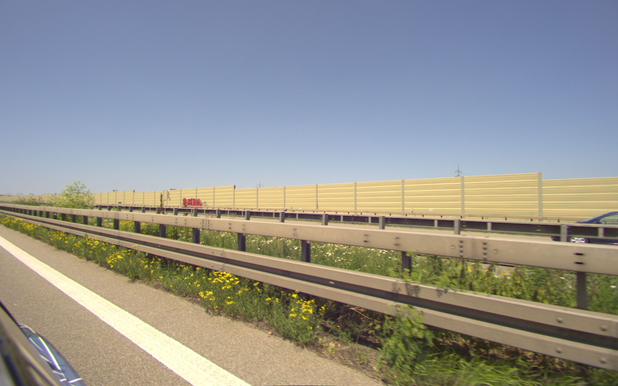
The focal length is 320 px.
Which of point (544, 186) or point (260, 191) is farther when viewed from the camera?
point (260, 191)

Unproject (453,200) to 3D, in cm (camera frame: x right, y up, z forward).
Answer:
(1202, -65, 2597)

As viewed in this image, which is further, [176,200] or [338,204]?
[176,200]

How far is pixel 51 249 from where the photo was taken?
9347 mm

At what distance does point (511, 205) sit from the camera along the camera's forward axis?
917 inches

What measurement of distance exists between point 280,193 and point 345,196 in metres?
9.48

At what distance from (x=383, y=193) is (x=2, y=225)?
2674cm

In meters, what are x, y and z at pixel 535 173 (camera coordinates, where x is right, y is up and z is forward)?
(16.14, 1.23, 22.43)

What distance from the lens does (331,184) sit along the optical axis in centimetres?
3416

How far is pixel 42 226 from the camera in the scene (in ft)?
39.5

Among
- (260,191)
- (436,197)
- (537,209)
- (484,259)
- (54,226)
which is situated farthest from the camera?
(260,191)

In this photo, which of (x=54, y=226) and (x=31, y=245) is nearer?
(x=31, y=245)

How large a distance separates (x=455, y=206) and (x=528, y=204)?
4865 mm

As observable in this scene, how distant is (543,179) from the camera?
22089mm

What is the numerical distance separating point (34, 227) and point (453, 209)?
2613 cm

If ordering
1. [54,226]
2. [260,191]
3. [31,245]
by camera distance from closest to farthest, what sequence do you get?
[31,245]
[54,226]
[260,191]

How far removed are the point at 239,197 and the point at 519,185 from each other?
32.3m

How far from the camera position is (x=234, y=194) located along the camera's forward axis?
148 feet

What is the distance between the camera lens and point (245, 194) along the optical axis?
43479 mm

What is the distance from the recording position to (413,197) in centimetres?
2813

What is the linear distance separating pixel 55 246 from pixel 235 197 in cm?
3545

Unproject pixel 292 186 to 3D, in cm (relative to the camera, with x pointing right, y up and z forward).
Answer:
(-135, 58, 3768)

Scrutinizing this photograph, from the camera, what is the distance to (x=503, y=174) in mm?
23677
